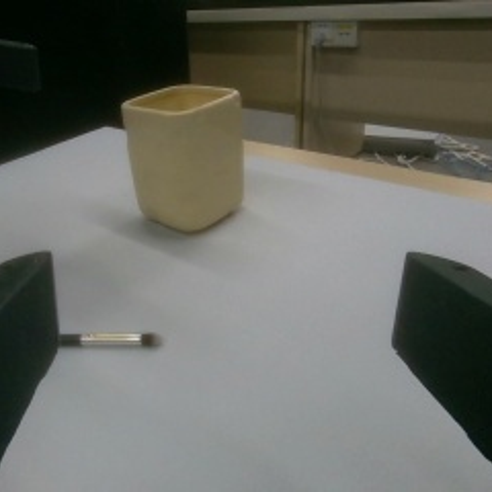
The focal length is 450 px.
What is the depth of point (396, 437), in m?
0.213
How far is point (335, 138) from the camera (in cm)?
181.8
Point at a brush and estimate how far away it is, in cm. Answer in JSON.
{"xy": [109, 339], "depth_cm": 29.4}
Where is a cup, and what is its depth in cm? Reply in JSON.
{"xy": [185, 154], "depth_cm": 35.6}
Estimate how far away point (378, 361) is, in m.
0.253
